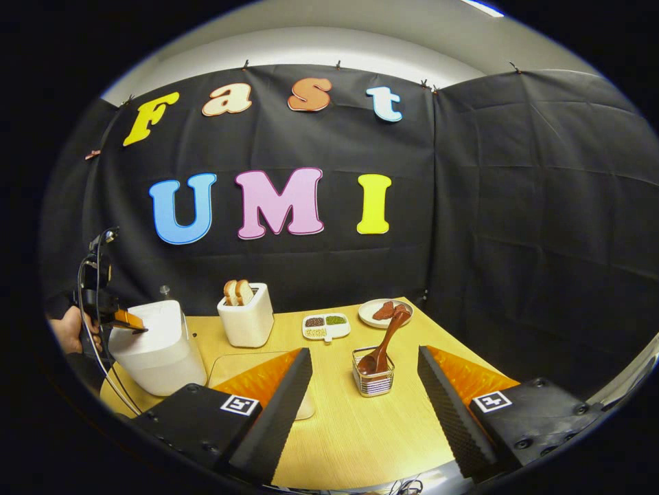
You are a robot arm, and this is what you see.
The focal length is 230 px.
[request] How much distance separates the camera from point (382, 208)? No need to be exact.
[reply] Along the camera's viewing axis, point (382, 208) is 101 cm out.
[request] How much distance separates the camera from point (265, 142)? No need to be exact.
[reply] Along the camera's viewing axis, point (265, 142) is 82 cm out.
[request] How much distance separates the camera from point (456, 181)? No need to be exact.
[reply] Along the camera's viewing axis, point (456, 181) is 94 cm out.
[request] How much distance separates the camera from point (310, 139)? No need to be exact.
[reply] Along the camera's viewing axis, point (310, 139) is 88 cm out.
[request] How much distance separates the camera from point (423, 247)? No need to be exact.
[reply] Along the camera's viewing axis, point (423, 247) is 110 cm out.
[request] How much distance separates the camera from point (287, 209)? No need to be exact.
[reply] Along the camera's viewing axis, point (287, 209) is 90 cm out.
